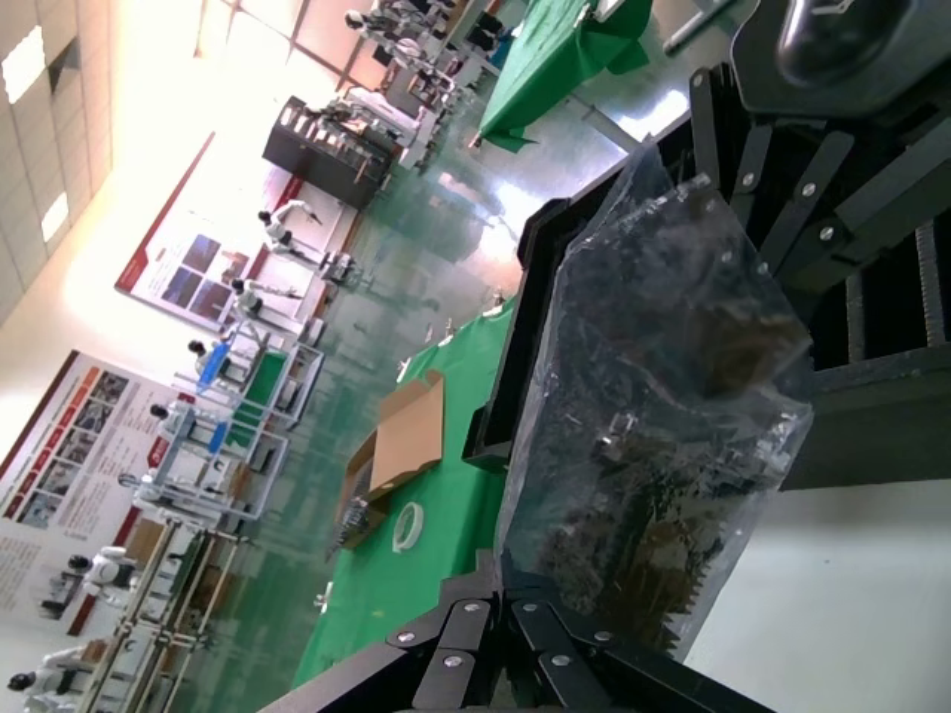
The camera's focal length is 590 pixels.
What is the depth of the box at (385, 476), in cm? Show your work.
Actual span: about 44.1 cm
Edges: (346, 548), (442, 375)
Span in the image = sqrt((442 - 346)^2 + (548 - 375)^2) = 198 px
Depth = focal length * actual span / span in the image = 590 * 44.1 / 198 = 131.4 cm
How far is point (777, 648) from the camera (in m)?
0.427
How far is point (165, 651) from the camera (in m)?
5.706
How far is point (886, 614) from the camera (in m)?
0.380
